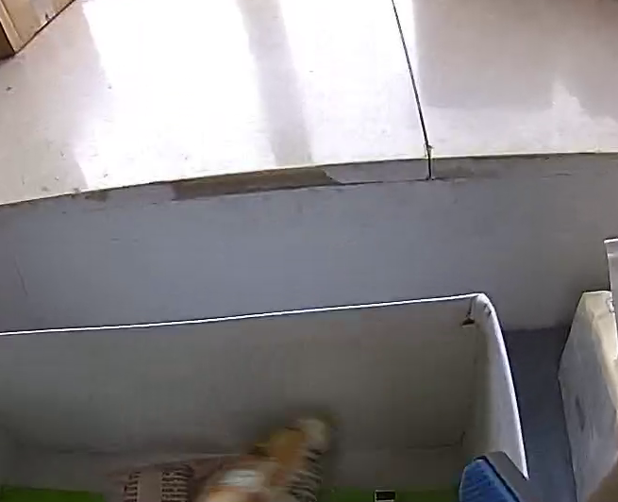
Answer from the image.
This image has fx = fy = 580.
Camera distance of the spot at pixel [614, 437]?
A: 23 cm
B: 48 cm
-> A
Camera distance of the dark worktop at [546, 359]?
A: 18 cm
B: 34 cm
C: 65 cm
-> B
Camera distance of the spot at pixel [118, 185]?
A: 16 cm
B: 32 cm
C: 8 cm
-> B
